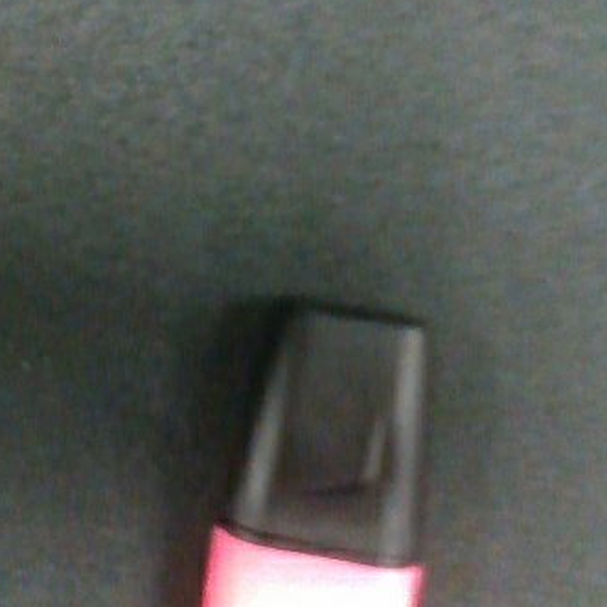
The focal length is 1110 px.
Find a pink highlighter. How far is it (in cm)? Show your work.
Location: (315, 571)
Endpoints: (238, 491), (420, 517)
Size in pixels = sqrt((420 - 238)**2 + (517 - 491)**2) = 184 px
True size ~ 2.3 cm
Depth = focal length * true size / size in pixels = 1110 * 2.3 / 184 = 13.9 cm
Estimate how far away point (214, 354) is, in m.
0.157
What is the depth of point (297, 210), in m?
0.157
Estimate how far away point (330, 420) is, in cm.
14.2
